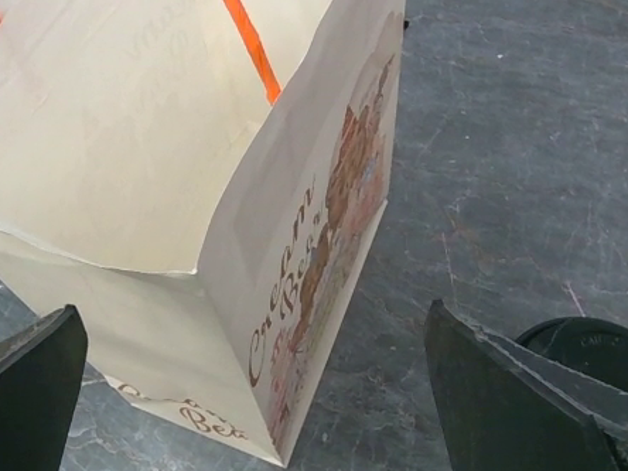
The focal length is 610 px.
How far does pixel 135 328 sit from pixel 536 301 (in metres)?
0.305

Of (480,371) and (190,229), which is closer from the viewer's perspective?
(480,371)

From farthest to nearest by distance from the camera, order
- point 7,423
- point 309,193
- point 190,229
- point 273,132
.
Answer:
1. point 190,229
2. point 309,193
3. point 273,132
4. point 7,423

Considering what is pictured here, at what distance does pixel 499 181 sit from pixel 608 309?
0.119 m

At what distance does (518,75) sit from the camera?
53.4cm

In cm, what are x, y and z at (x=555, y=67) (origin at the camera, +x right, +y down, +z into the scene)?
(20.2, -14.2, 53.7)

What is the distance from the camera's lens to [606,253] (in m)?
0.443

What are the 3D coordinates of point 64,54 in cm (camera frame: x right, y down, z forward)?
(-10.2, -7.4, 24.2)

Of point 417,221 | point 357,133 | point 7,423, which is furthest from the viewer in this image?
point 417,221

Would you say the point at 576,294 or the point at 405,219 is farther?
the point at 405,219

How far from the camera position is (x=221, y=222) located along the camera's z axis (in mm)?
150

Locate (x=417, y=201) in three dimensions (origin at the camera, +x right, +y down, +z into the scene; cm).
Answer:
(7.7, -2.5, 47.1)

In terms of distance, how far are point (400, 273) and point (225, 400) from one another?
20.6 cm

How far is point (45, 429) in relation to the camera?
0.385 ft

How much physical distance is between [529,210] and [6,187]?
1.190 ft

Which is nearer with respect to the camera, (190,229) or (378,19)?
(378,19)

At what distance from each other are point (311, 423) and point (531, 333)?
15.0 centimetres

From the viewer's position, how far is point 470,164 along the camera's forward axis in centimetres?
48.7

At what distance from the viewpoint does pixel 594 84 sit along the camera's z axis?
1.724ft

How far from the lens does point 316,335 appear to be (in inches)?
14.41

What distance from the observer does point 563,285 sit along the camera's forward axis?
0.432m

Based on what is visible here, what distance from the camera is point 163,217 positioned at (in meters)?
0.372

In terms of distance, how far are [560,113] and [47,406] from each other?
0.483 meters
